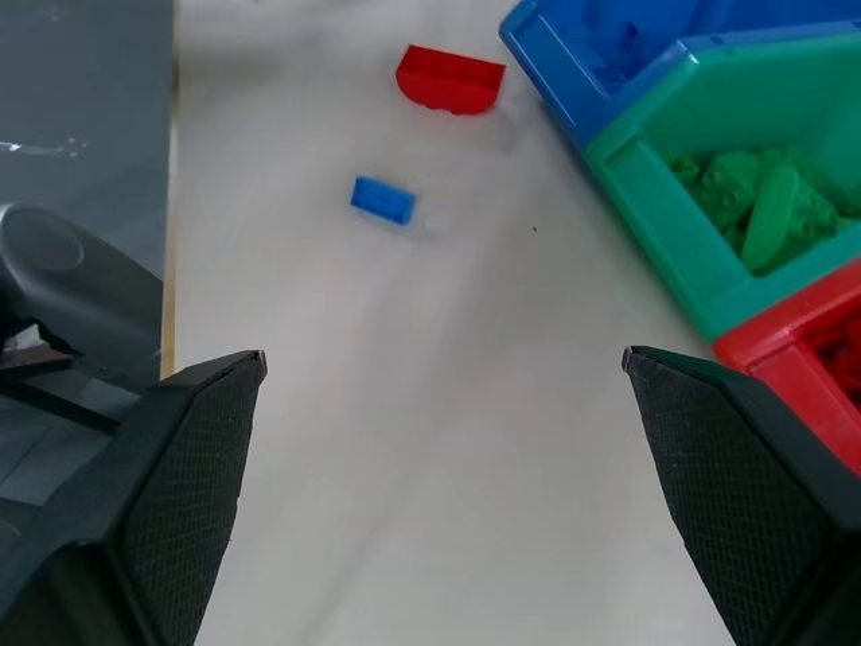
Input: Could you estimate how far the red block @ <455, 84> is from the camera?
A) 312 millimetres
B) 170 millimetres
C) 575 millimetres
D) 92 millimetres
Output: A
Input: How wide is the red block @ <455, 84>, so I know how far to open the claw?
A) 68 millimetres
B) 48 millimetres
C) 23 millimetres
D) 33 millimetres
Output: D
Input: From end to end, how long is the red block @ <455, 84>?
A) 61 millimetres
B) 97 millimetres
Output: A
